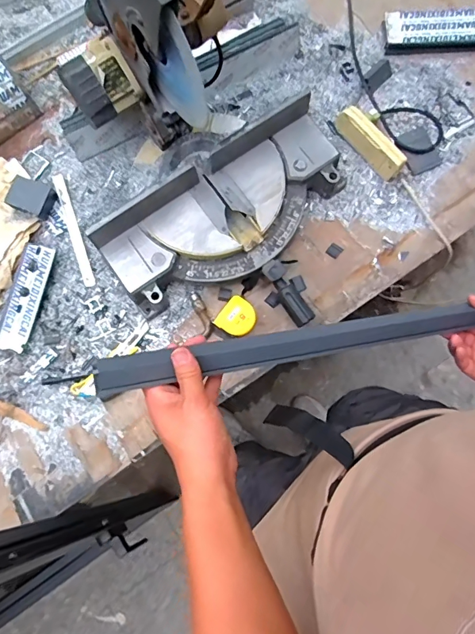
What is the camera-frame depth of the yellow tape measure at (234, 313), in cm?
80.6
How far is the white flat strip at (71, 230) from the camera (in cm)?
86.4
